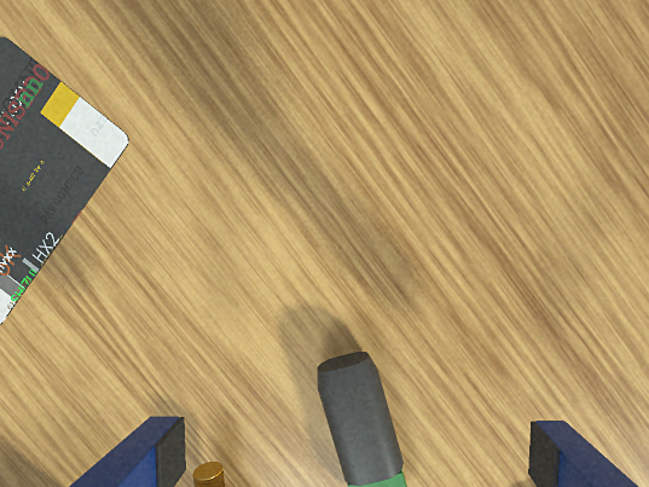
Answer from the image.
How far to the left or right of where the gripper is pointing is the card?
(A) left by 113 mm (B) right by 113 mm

(A) left by 113 mm

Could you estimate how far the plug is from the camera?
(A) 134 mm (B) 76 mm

(A) 134 mm

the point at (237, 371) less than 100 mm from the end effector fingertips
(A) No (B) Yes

(B) Yes

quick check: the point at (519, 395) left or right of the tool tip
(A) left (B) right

(B) right

